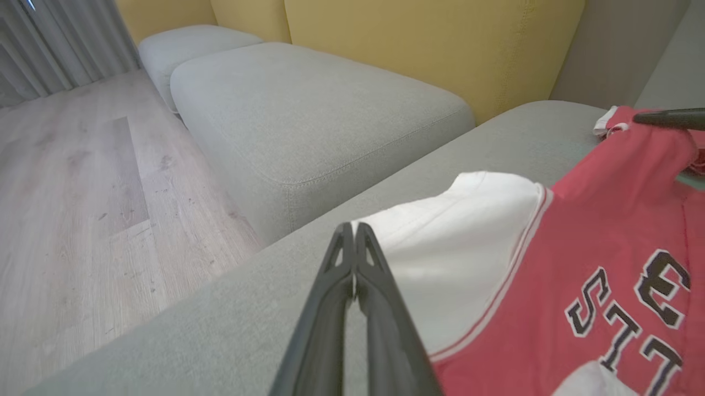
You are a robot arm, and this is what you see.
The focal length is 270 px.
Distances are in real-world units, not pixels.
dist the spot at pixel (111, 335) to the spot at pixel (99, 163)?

101.5 centimetres

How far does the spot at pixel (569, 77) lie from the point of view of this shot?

75.2 centimetres

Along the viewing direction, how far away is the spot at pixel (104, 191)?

106.5 centimetres

